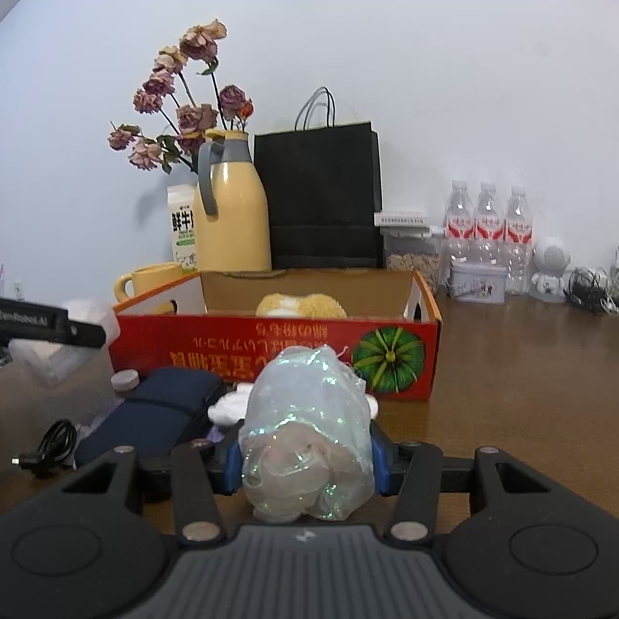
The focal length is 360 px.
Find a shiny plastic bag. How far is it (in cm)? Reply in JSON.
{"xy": [304, 435], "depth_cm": 10.8}
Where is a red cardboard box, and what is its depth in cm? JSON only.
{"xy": [214, 332], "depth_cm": 29.6}
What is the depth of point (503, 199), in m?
0.612
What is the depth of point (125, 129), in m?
0.634
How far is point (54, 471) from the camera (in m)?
0.198
